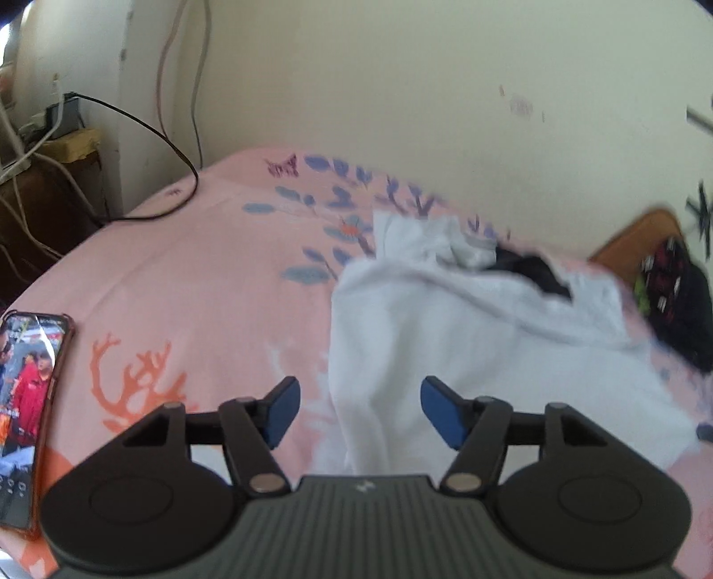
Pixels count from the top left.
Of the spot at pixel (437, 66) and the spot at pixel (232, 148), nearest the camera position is the spot at pixel (437, 66).
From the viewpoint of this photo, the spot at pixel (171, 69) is 386 millimeters away.
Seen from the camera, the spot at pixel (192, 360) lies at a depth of 191 millimeters.
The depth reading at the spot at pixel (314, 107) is 454 millimeters.
